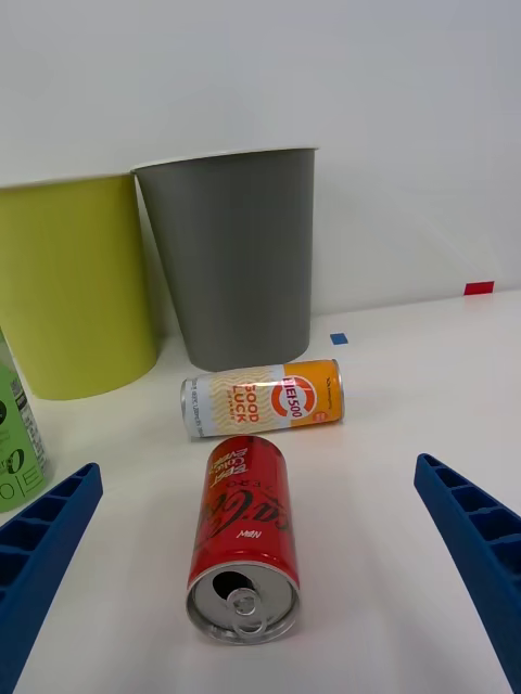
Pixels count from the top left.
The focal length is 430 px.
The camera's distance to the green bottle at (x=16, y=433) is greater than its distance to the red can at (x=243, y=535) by 11.0 cm.
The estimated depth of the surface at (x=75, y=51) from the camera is 48.4 cm.
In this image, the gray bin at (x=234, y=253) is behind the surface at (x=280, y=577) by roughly 24.2 cm.
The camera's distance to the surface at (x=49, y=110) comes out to 50.5 cm.
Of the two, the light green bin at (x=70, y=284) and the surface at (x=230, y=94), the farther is the surface at (x=230, y=94).
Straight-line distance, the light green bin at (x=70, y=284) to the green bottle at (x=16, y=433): 17.6 cm.
